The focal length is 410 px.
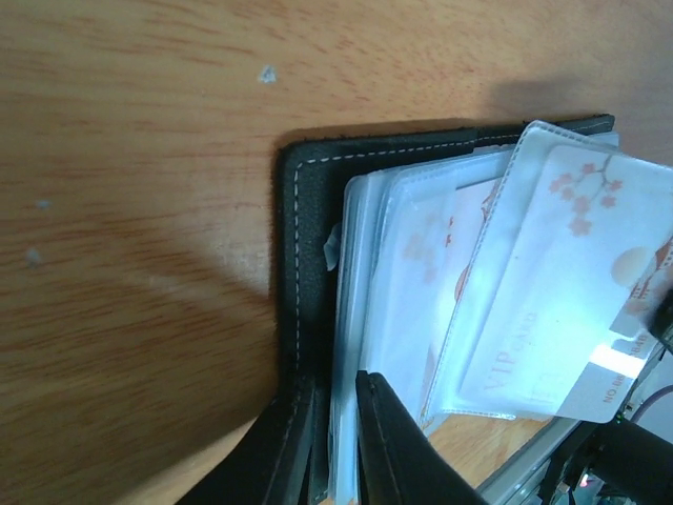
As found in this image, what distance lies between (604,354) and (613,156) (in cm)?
6.2

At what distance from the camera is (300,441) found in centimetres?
7.3

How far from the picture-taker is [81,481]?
0.072 meters

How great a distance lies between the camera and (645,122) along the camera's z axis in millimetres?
199

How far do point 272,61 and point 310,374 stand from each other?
6.4cm

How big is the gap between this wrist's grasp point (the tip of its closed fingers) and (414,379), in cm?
2.8

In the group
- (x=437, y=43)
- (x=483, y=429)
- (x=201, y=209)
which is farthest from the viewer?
(x=483, y=429)

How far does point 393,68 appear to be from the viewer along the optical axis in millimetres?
85

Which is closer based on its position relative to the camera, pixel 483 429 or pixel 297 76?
pixel 297 76

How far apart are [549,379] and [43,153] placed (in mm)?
139

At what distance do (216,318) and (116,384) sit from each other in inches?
0.78

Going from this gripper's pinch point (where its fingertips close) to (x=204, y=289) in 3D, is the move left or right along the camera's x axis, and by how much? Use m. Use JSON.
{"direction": "left", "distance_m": 0.024}

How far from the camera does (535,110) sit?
12.8 centimetres

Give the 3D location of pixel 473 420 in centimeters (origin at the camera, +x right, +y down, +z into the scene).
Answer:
(6.6, 8.0, 19.1)

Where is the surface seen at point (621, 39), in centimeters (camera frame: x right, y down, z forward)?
(10.6, -7.7, 15.0)

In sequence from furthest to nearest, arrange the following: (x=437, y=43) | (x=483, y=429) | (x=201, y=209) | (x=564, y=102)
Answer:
(x=483, y=429) > (x=564, y=102) > (x=437, y=43) > (x=201, y=209)

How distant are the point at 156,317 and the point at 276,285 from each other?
2.4cm

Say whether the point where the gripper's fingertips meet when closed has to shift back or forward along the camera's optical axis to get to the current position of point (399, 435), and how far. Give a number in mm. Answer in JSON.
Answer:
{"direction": "back", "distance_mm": 30}

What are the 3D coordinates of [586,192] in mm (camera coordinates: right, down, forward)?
(62, -14, 101)

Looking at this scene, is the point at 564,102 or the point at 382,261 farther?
the point at 564,102

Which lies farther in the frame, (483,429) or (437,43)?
(483,429)

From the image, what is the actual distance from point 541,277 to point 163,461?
0.102 meters

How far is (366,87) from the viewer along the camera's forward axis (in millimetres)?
82

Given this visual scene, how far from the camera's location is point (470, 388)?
5.09 inches

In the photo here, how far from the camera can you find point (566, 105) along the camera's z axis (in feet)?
0.460

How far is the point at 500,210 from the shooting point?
0.350ft

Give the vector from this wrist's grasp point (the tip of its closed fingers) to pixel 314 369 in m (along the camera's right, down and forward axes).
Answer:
(-0.005, -0.007, -0.002)
